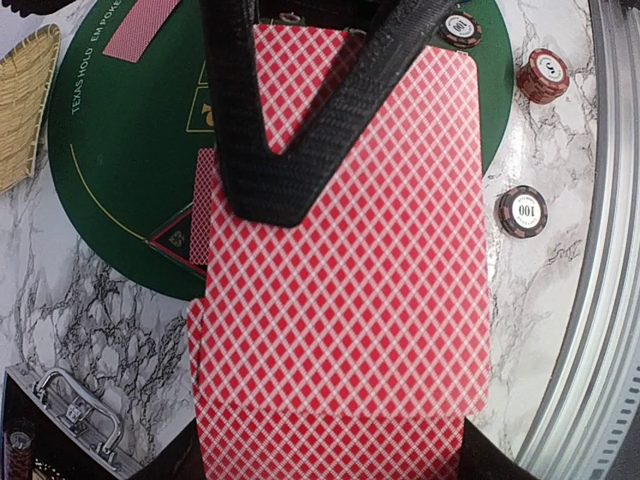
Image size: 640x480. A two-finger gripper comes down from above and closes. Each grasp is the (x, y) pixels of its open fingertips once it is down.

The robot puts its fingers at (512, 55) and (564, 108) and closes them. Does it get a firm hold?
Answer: Yes

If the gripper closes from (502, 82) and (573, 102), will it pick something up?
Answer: Yes

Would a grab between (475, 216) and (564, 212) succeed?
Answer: Yes

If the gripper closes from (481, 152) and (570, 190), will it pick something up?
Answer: No

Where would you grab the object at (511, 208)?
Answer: [[509, 173], [533, 250]]

